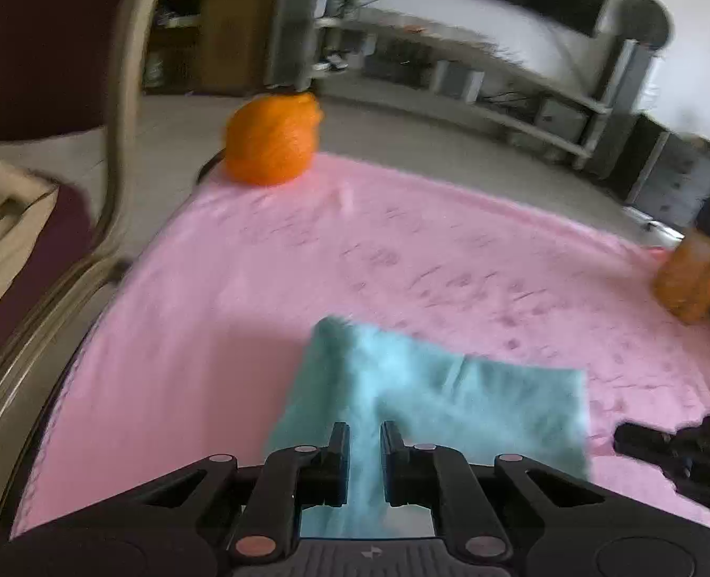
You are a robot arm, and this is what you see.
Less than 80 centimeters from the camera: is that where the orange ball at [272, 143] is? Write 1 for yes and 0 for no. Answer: 1
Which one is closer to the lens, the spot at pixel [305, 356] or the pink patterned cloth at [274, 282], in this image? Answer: the spot at pixel [305, 356]
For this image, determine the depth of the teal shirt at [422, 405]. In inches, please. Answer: about 8.3 inches
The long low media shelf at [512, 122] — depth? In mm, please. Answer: about 1902 millimeters
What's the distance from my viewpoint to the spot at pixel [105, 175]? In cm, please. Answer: about 29.7 centimeters
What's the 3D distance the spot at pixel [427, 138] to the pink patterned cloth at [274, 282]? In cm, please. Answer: about 175.7 centimeters
